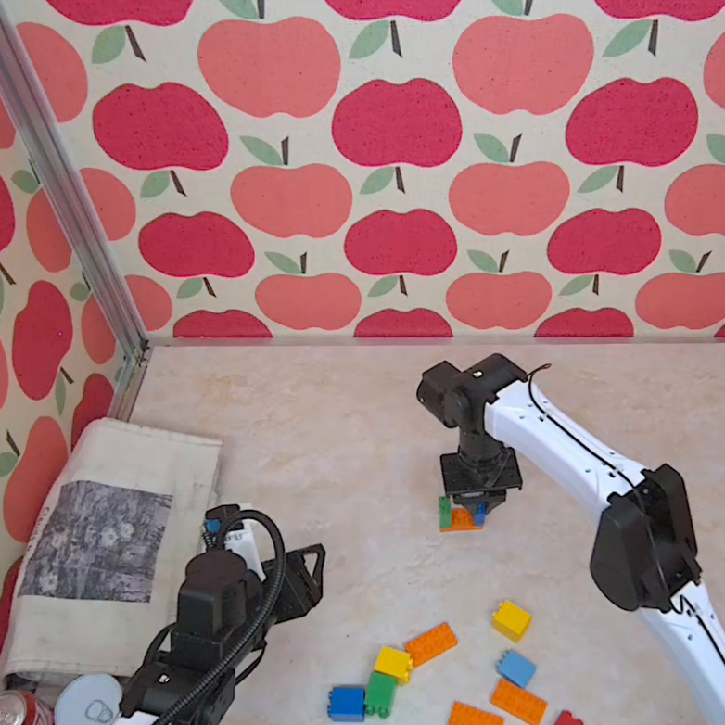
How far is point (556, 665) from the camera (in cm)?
87.0
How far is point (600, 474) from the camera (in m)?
0.655
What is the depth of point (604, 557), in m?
0.654
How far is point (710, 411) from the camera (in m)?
1.139
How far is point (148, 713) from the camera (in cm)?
57.2
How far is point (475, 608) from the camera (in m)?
0.917
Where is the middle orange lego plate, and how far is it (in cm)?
(509, 697), 83.4 cm
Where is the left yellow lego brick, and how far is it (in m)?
(397, 663), 0.844 m
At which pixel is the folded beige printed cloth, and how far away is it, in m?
(116, 525), 0.927 m
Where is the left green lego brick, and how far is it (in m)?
(380, 688), 0.832 m
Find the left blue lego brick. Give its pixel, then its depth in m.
(345, 704), 0.814 m
